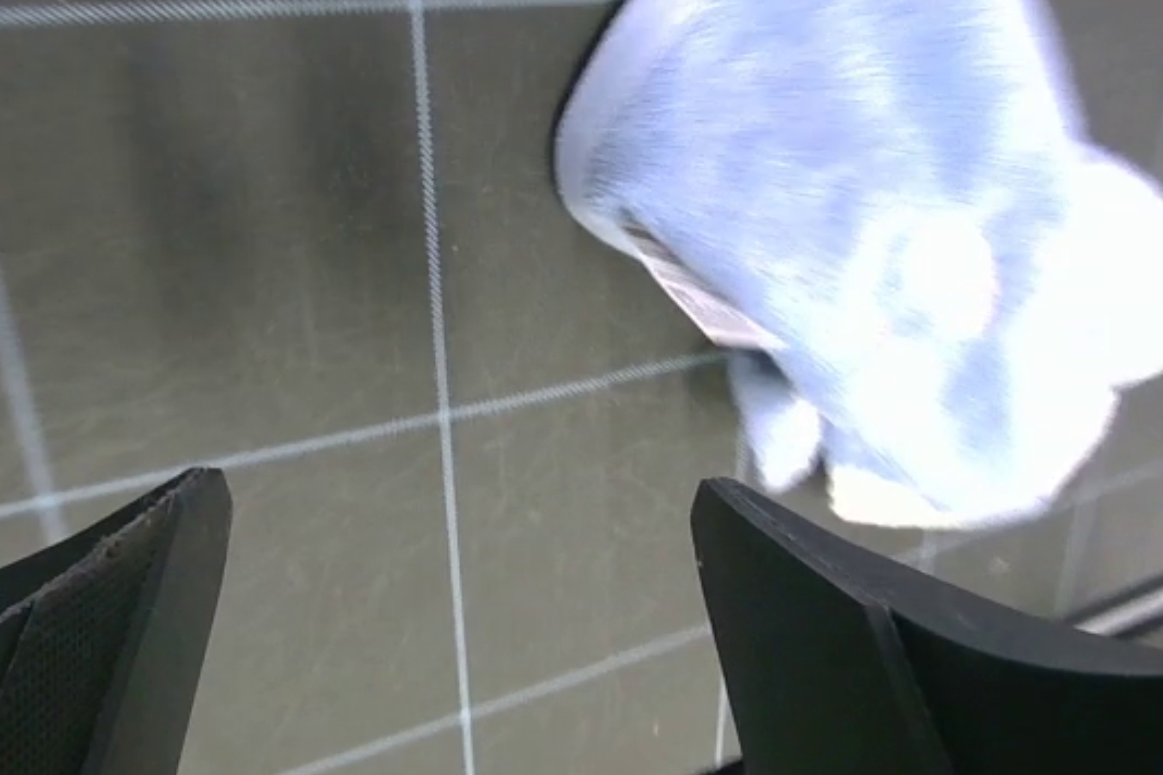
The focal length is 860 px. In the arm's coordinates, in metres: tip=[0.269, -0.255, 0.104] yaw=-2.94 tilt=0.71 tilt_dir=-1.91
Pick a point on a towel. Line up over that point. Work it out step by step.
Towel: at (870, 238)
Spot straight below the gripper: (326, 378)
Gap right in the image ≈ 0.138 m
Gap up in the image ≈ 0.036 m
Image right, in the arm's axes = (cos(yaw), sin(yaw)) = (cos(-2.94), sin(-2.94)) = (-0.980, -0.200)
Image up, in the arm's axes = (-sin(yaw), cos(yaw)) = (0.200, -0.980)
Move = gap right × image right + gap up × image up = 0.138 × (-0.980, -0.200) + 0.036 × (0.200, -0.980) = (-0.128, -0.063) m
Target = tip + move = (0.269, -0.255) + (-0.128, -0.063) = (0.141, -0.318) m
Distance to move = √((-0.128)² + (-0.063)²) = 0.143 m
Lined up before moving (within 0.02 m)? 0.143 ≥ 0.02, so no
